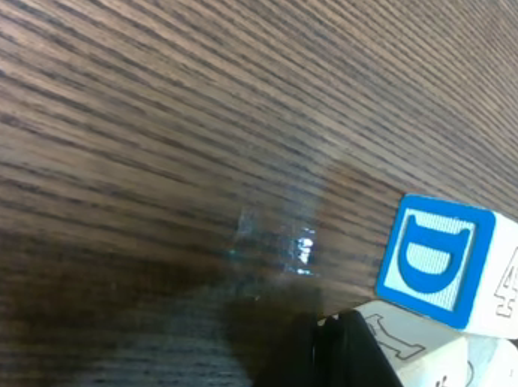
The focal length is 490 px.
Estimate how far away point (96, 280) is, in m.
0.08
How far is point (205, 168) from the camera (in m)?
0.10
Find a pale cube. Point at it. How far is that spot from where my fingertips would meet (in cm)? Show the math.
Where the fingertips would meet: at (326, 337), depth ~ 9.5 cm
Pale cube: at (464, 256), depth ~ 11.7 cm
Forward = object depth - fingertip depth = 11.7 - 9.5 = 2.2 cm
Right of the fingertips ~ 3.3 cm
Down from the fingertips ~ -1.2 cm
Straight-line distance = sqrt(forward**2 + right**2 + down**2) = sqrt(2.2**2 + 3.3**2 + (-1.2)**2) = 4.1 cm
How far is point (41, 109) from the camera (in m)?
0.07
